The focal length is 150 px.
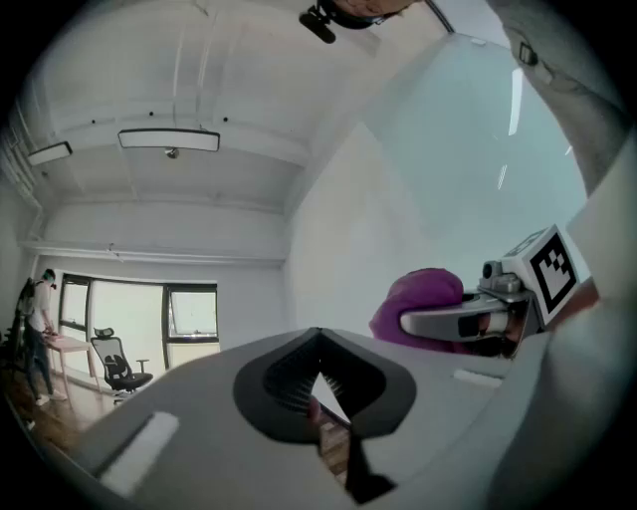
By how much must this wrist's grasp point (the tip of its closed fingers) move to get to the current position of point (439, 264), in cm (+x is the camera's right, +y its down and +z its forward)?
(56.1, -1.2, 48.1)

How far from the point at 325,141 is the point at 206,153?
1684 mm

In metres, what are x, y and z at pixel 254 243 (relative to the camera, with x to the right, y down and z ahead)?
(-1.088, -0.205, 2.419)

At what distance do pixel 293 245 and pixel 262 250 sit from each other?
62.1cm

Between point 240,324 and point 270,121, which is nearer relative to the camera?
point 270,121

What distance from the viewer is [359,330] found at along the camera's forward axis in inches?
39.54

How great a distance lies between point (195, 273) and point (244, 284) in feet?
2.516

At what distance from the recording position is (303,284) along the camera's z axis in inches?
72.78

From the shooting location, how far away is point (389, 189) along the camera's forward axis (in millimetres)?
849

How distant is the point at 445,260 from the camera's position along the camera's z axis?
0.568 m

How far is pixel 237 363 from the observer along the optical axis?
61 millimetres

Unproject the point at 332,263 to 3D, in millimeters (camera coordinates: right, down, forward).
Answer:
(131, 72, 1344)

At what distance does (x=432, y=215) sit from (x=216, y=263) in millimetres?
2444

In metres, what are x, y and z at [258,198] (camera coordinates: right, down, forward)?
(-1.152, -1.092, 2.653)

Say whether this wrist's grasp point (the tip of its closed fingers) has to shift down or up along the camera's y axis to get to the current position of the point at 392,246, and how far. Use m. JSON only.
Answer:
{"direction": "up", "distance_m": 0.107}

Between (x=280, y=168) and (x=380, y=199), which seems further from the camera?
(x=280, y=168)

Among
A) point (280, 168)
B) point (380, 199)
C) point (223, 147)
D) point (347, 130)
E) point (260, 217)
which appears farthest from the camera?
point (260, 217)

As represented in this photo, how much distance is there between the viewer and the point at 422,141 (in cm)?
62.9

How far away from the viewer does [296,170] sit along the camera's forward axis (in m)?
2.315

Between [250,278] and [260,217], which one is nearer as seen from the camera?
[250,278]

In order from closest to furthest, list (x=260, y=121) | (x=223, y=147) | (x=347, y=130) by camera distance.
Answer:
1. (x=347, y=130)
2. (x=260, y=121)
3. (x=223, y=147)

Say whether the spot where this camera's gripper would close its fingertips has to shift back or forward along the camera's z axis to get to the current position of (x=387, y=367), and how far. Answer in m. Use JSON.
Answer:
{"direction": "back", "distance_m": 0.049}

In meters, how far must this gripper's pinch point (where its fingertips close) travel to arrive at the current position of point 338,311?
1.206

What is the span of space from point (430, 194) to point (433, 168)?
14.6 cm

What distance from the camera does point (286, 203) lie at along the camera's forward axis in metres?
2.763

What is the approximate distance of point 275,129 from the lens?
1584 millimetres

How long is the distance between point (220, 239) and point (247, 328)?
1441mm
